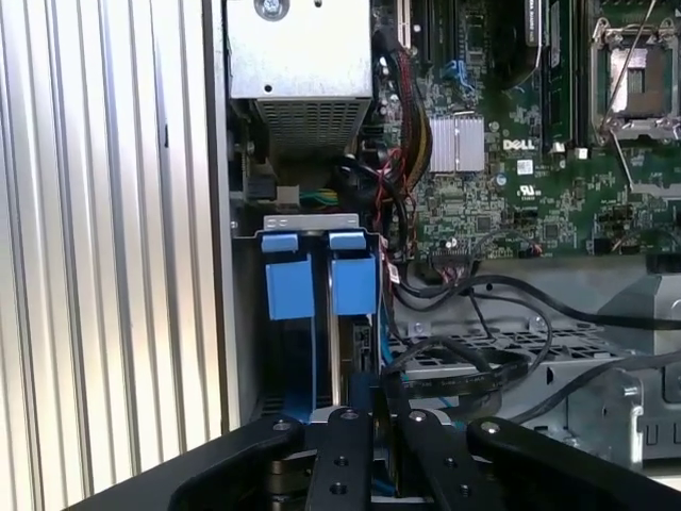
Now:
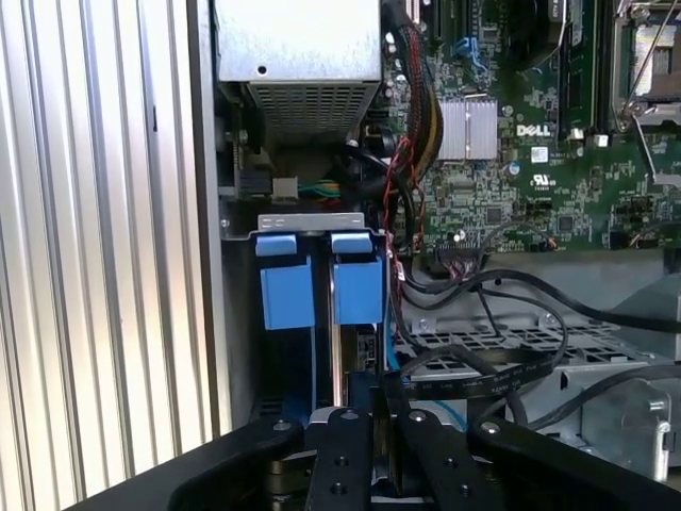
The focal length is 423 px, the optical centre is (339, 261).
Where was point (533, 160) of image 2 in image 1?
[519, 172]
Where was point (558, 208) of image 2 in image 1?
[543, 216]
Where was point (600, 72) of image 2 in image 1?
[578, 91]
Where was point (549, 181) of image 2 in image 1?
[535, 191]
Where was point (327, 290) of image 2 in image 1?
[326, 285]
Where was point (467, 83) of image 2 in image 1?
[456, 102]
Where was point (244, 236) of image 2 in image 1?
[251, 236]
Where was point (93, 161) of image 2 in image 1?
[108, 174]
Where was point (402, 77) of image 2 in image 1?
[395, 96]
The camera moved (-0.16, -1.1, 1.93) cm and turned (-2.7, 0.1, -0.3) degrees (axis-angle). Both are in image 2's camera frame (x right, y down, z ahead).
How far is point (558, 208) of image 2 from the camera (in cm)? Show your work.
Match in image 1: (543, 216)
Lens distortion: small
Without the rotation = (543, 216) rotated by (2.7, -0.1, 0.3) degrees = (544, 197)
Parallax in x = 544 − 558 = -14 px
Pixels from centre = 544 − 339 = 205 px
Depth = (focal length × move right − pixels from centre × move ahead) ÷ parallax = (423 × (-0.16) − 205 × 1.93) ÷ (-14) = (-67.68 − 395.65) ÷ (-14) = -463.33 ÷ (-14) = 33.1 cm
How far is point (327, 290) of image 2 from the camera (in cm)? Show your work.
Match in image 1: (326, 285)
Lens distortion: small
Without the rotation = (326, 285) rotated by (2.7, -0.1, 0.3) degrees = (325, 265)
Parallax in y = 265 − 290 = -25 px
Pixels from centre = 265 − 261 = 4 px
Depth = (focal length × move down − pixels from centre × move ahead) ÷ parallax = (423 × (-1.1) − 4 × 1.93) ÷ (-25) = (-465.3 − 7.72) ÷ (-25) = -473.02 ÷ (-25) = 18.9 cm
